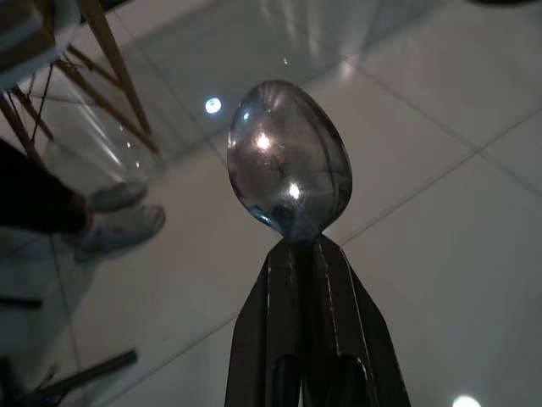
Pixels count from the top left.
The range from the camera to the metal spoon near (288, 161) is ten centimetres.
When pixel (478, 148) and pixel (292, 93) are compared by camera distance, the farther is pixel (478, 148).
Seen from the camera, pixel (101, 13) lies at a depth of ninety-four centimetres.
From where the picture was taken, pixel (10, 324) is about ninety-two centimetres away.
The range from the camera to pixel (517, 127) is ninety centimetres.
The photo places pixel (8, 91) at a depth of eighty-one centimetres.
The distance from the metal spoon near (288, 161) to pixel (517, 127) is one hundred four centimetres.
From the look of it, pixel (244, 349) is seven centimetres from the camera.
